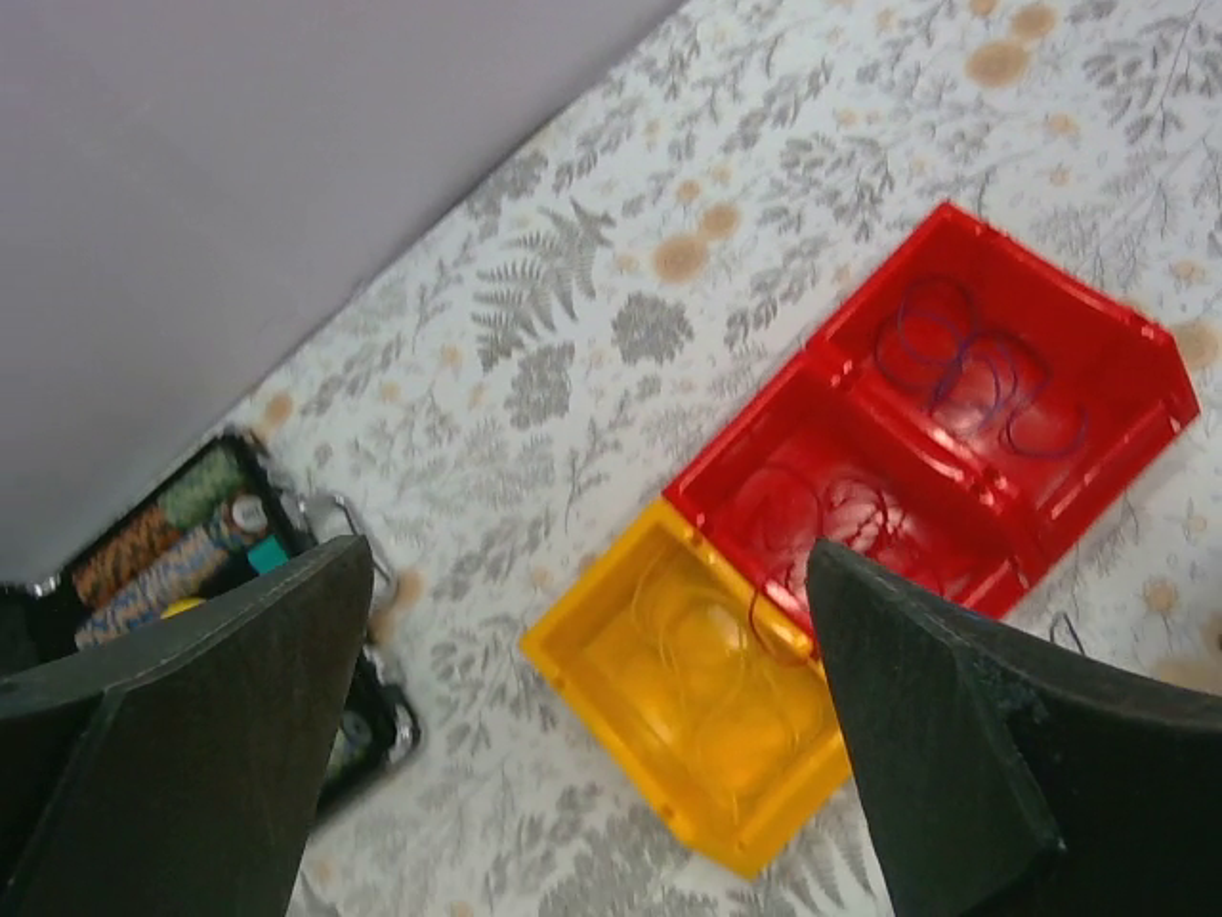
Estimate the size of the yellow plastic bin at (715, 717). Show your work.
Real span: about 18.0 cm
Edges: (580, 581), (817, 809)
Span in pixels = sqrt((817 - 580)^2 + (809 - 581)^2) = 329 px
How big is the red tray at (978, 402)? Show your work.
Real span: about 23.7 cm
Edges: (782, 606), (1089, 289)
Span in pixels = sqrt((1089 - 782)^2 + (606 - 289)^2) = 441 px
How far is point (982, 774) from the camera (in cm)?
8.3
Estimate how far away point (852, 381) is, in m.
0.420
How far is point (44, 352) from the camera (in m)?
0.489
